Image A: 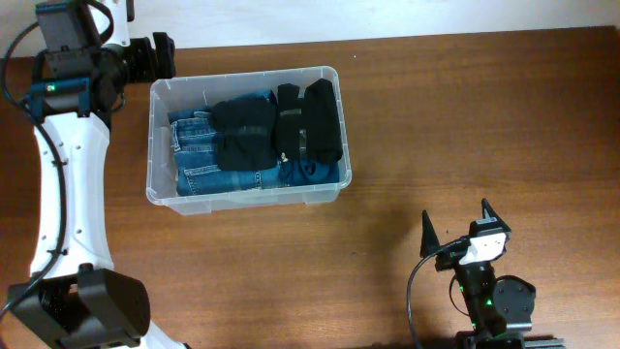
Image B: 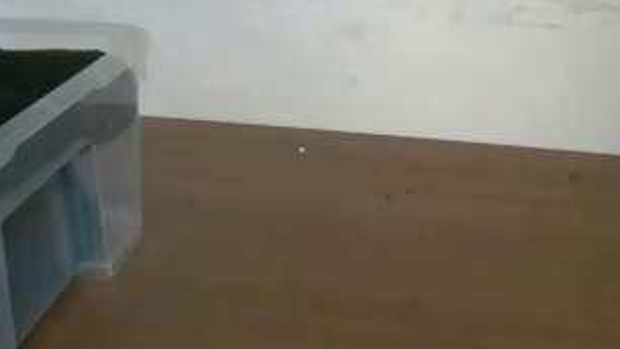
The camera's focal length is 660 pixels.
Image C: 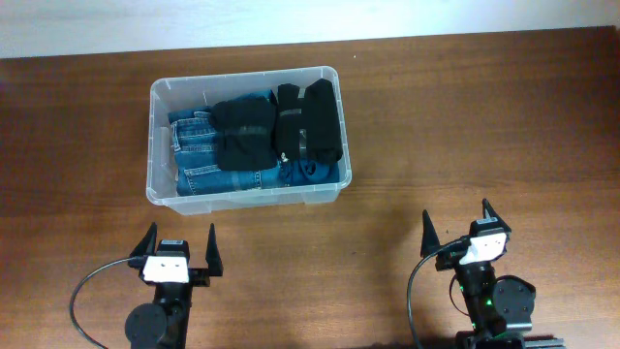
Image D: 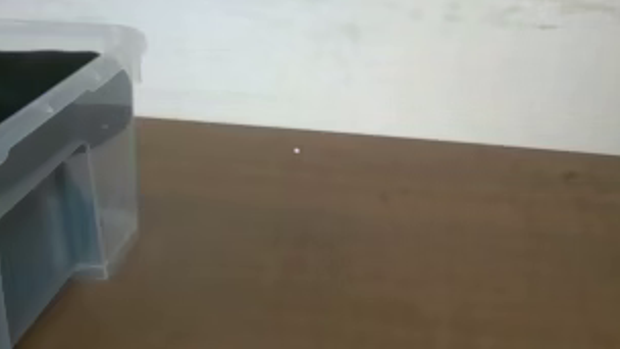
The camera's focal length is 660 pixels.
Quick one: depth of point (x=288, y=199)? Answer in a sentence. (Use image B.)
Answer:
It's 522mm away.
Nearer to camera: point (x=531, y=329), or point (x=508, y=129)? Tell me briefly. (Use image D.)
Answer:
Point (x=531, y=329), I think.
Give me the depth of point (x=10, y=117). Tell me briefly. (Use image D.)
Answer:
Around 301mm.
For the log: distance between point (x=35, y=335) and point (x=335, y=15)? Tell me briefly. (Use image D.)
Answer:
Straight line: 357mm.
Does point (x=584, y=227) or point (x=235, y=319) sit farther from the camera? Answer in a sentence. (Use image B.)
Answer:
Point (x=584, y=227) lies farther out.
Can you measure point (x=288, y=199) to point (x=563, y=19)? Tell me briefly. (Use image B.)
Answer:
Looks like 278mm.
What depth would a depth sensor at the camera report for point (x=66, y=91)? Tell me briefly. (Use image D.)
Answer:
Maybe 340mm.
